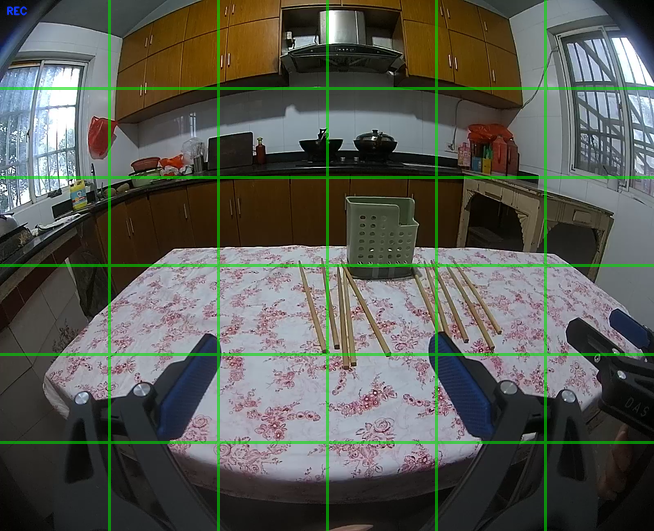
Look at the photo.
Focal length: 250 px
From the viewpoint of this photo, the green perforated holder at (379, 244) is 44.3cm away.
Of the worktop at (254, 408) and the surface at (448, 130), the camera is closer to the worktop at (254, 408).
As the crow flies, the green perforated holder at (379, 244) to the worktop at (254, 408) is 33.5cm.
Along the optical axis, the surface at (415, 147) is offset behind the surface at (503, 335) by 159.3cm.
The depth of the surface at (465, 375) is 7.9cm.
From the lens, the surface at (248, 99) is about 173.4cm away.
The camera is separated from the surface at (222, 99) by 171.7cm.
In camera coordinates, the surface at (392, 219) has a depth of 42.0cm.
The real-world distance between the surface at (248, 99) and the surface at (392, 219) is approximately 204.3cm.
